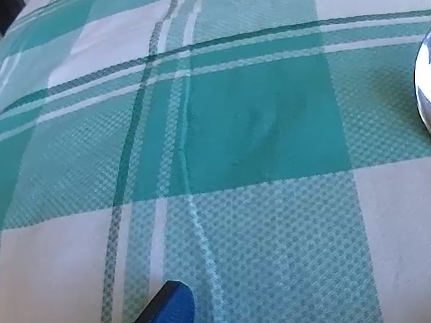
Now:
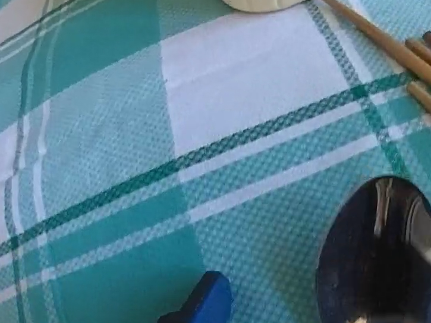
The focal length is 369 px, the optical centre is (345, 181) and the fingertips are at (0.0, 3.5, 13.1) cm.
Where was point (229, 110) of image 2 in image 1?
[361, 5]
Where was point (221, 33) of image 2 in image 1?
out of view
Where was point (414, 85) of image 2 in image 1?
out of view
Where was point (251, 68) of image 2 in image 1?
out of view
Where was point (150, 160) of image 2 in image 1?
[297, 20]
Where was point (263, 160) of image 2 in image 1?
[384, 29]
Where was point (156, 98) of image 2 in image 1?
out of view
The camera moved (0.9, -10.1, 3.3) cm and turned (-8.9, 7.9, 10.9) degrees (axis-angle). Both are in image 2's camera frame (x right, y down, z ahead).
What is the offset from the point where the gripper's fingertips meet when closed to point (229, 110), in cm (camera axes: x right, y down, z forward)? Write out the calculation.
Same point in image 1: (361, 5)
Lens distortion: too large to triangulate
Depth ≈ 14.6 cm
Right of the camera ≈ -4.8 cm
Down from the camera ≈ -2.9 cm
Offset = (right, down, depth) − fingertips = (-4.8, -2.9, 14.6) − (0.0, 3.5, 13.1) = (-4.8, -6.4, 1.5) cm
Between the fingers? no
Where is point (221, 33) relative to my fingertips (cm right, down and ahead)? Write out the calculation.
Same point in image 1: out of view, so can't triangulate
Depth ≈ 16.4 cm
Right of the camera ≈ -6.1 cm
Down from the camera ≈ -7.3 cm
Offset = (right, down, depth) − fingertips = (-6.1, -7.3, 16.4) − (0.0, 3.5, 13.1) = (-6.1, -10.8, 3.3) cm
Between the fingers? no
